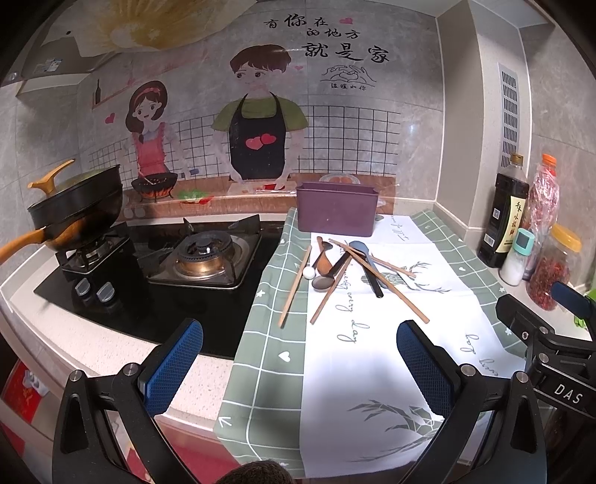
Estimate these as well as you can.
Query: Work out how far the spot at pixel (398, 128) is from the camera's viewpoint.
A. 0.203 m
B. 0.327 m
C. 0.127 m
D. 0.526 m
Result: D.
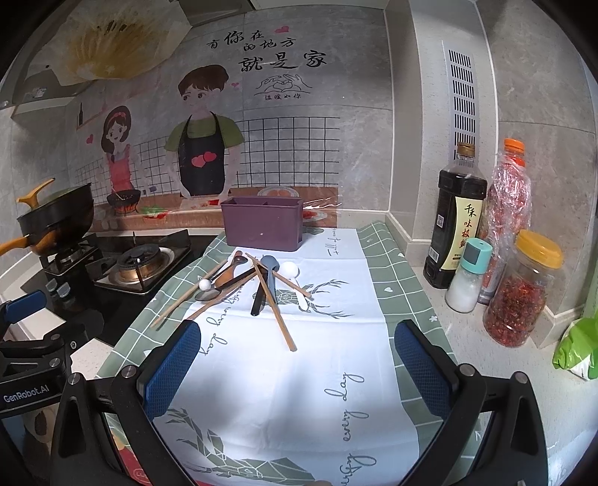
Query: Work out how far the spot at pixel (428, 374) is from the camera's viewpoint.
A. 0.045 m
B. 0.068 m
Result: B.
